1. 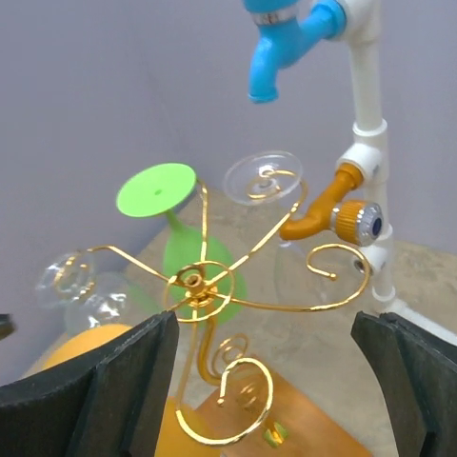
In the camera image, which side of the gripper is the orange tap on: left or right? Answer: right
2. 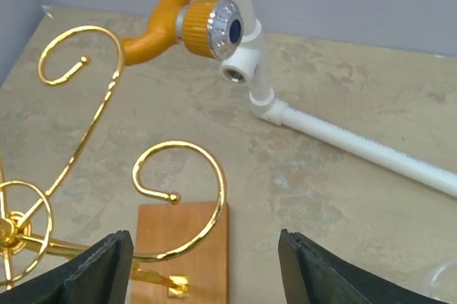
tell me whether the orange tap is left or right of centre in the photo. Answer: left
